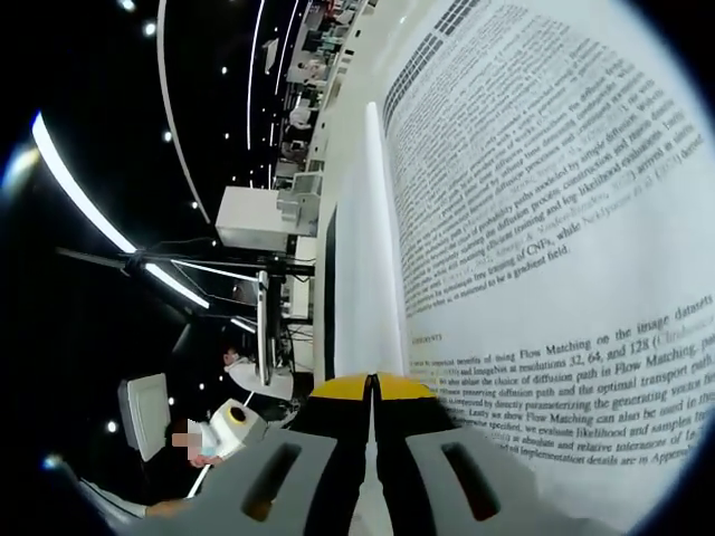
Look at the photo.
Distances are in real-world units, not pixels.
Query: Calculate the distance from point (256, 422) to point (197, 193).
Result: 410.6 cm
Query: please estimate depth for point (394, 161)
Result: 13.1 cm
Query: Which is the more distant of point (346, 283) and point (349, 393)?
Result: Point (346, 283)
Query: Could you estimate how far point (197, 193) is from the camera?
Result: 298.1 cm
Query: distance from point (394, 161) to point (346, 283)?
Result: 14.4 cm
